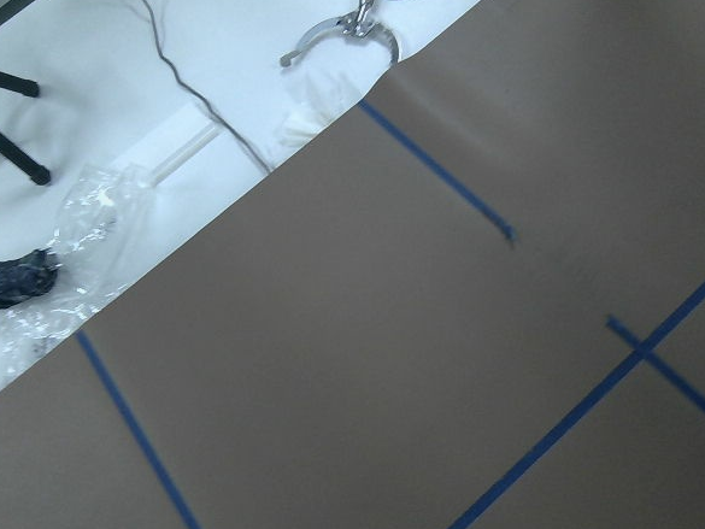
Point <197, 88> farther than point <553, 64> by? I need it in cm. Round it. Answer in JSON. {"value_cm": 22}
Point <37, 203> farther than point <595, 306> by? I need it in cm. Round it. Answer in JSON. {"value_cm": 30}
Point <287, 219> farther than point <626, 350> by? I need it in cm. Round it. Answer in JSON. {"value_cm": 11}
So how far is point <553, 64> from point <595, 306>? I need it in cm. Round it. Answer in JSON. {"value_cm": 29}
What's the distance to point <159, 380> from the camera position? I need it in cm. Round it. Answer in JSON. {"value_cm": 56}
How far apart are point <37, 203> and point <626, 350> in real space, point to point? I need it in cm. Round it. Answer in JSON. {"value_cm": 79}
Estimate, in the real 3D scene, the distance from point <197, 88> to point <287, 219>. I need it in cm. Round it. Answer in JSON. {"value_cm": 37}
